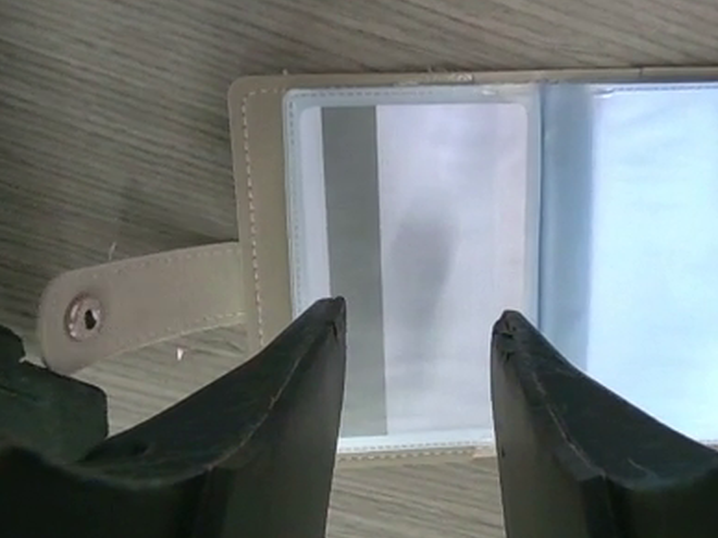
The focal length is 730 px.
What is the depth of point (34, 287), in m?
0.18
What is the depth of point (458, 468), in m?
0.20
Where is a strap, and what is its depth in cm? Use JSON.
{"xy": [102, 311], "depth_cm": 16.3}
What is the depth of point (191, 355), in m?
0.19
